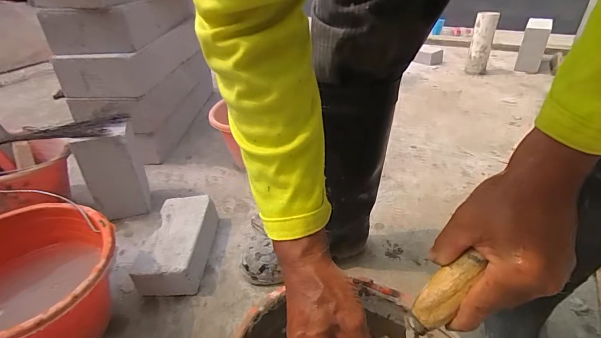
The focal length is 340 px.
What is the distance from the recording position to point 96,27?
30.08 inches

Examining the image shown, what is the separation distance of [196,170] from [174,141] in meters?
0.18

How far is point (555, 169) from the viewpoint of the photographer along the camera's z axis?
0.23m

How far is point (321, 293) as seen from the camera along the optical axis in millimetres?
281

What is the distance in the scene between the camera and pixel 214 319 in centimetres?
55.4

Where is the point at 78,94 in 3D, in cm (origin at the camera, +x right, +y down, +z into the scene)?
(-52.5, -17.5, 81.0)

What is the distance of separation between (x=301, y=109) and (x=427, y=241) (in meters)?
0.51

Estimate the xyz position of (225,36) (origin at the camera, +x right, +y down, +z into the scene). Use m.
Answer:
(-0.057, -0.100, 0.260)

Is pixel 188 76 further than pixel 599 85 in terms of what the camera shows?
Yes

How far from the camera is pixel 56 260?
1.847 feet

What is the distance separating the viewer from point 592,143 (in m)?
0.23

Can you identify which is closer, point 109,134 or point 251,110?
point 251,110

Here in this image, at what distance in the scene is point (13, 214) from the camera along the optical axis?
0.55 meters

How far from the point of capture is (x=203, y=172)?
91.4cm

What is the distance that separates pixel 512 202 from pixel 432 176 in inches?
26.39

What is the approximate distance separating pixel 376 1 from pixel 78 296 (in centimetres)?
48.4

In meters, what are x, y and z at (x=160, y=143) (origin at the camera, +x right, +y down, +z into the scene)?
(-0.394, -0.070, 0.964)

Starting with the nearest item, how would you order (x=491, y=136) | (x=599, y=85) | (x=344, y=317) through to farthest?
1. (x=599, y=85)
2. (x=344, y=317)
3. (x=491, y=136)

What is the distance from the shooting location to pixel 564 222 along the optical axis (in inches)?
9.41

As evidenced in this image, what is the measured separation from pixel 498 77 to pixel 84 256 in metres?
1.78

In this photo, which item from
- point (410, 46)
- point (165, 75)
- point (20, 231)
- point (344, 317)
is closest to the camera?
point (344, 317)

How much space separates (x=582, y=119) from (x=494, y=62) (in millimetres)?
2120

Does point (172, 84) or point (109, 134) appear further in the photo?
point (172, 84)
